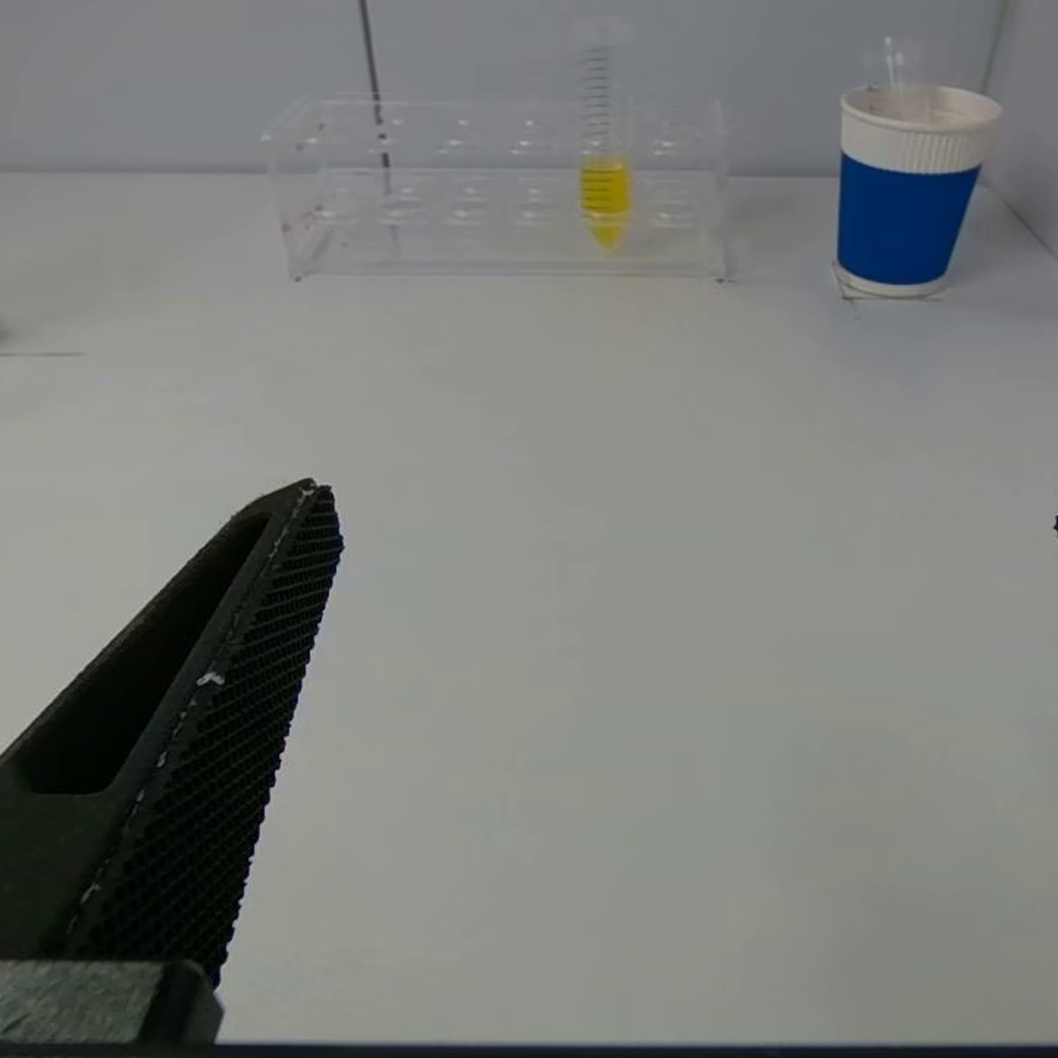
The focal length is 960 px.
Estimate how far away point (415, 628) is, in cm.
30.5
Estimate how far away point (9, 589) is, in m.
0.317
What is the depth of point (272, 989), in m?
0.213
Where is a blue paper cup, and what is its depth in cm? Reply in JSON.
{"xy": [902, 152], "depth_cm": 44.9}
